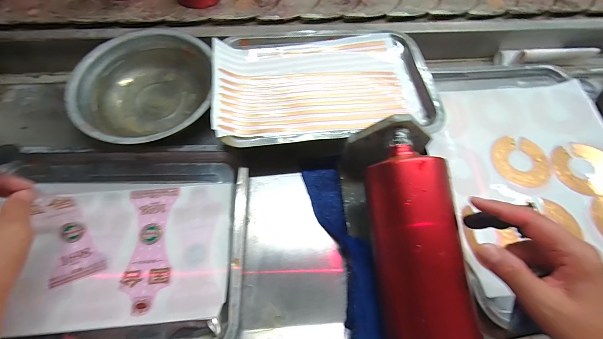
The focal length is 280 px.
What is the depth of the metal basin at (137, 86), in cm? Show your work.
Endpoints: (65, 86), (211, 86)
True span ≈ 21.5 cm
Apparent span = 211 - 65 = 146 px
Distance from the camera = focal length · true span / apparent span = 280 · 21.5 / 146 = 41.2 cm
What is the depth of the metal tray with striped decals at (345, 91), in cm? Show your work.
Endpoints: (211, 100), (434, 82)
True span ≈ 32.4 cm
Apparent span = √((434 - 211)² + (100 - 82)²) = 224 px
Distance from the camera = focal length · true span / apparent span = 280 · 32.4 / 224 = 40.5 cm
